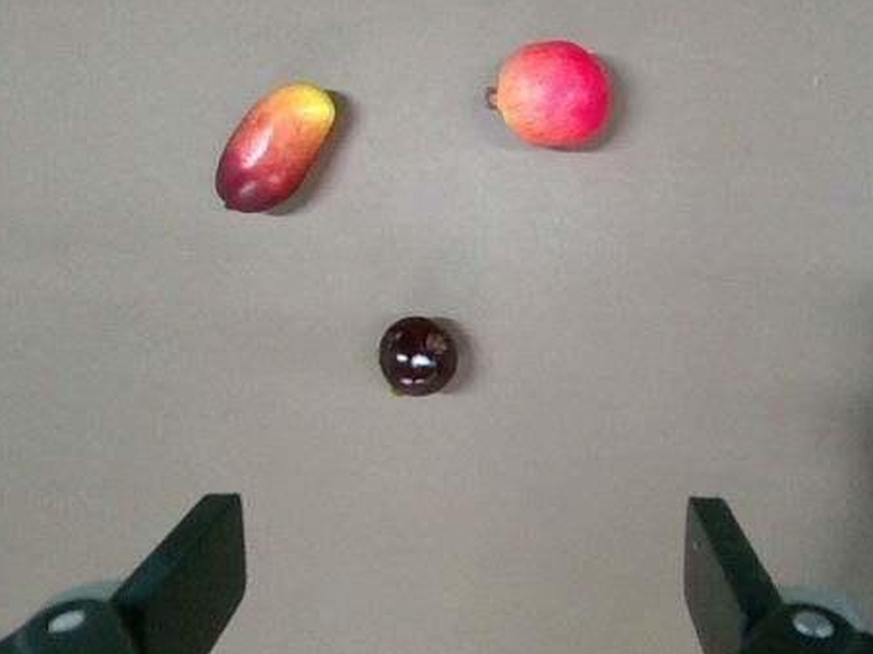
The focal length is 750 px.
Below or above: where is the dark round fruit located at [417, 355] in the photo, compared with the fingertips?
The dark round fruit located at [417, 355] appears above the fingertips in the photo.
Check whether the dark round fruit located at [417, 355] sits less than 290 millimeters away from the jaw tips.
no
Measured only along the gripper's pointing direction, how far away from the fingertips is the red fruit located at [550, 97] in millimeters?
353 millimeters ahead.
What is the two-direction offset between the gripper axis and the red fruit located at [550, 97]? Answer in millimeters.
The sideways and vertical offset from the gripper's axis to the red fruit located at [550, 97] is 36 millimeters to the right and 136 millimeters up.
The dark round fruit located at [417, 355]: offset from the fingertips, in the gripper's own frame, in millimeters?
Shift 60 millimeters to the left, 48 millimeters down and 388 millimeters forward.
